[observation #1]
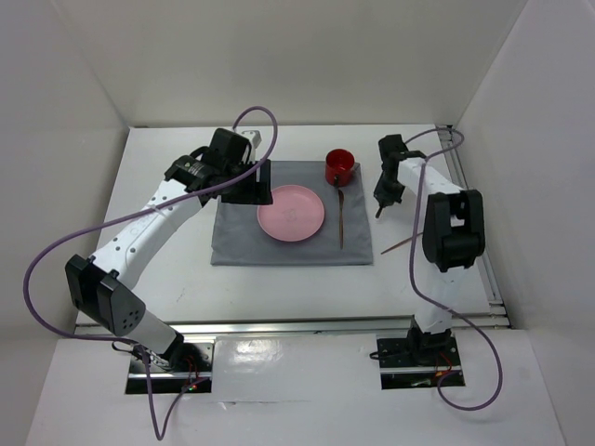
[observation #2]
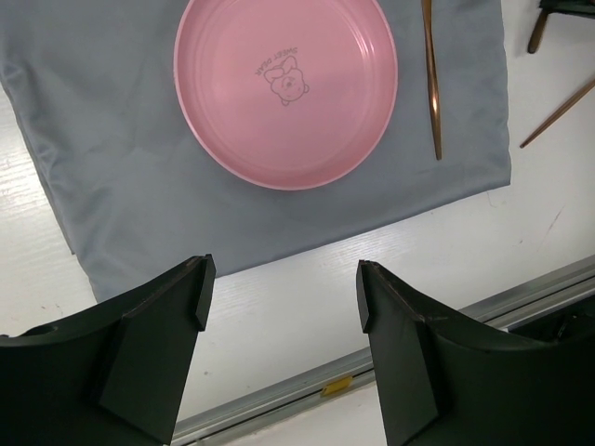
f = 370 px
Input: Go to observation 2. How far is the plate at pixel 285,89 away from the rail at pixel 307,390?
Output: 33.4 cm
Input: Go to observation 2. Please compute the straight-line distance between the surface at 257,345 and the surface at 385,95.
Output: 29.0 cm
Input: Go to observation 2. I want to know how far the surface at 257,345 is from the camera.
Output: 39.7 cm
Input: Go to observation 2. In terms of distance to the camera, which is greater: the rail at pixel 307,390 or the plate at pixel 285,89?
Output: the rail
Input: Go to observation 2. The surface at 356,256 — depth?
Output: 40.2 cm
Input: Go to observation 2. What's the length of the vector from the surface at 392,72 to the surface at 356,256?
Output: 18.9 cm
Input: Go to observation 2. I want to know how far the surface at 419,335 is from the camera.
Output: 7.9 cm
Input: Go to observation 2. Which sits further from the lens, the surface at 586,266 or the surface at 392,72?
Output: the surface at 586,266
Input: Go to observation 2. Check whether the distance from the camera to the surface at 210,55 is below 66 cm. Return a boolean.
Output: true
